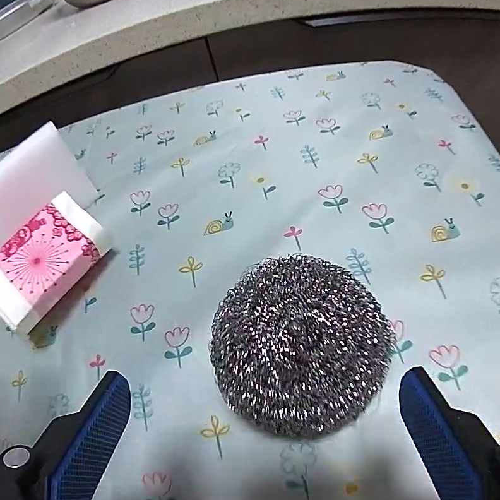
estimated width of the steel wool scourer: 2.9 inches.
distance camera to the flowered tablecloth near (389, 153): 10.0 inches.
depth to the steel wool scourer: 5.8 inches.
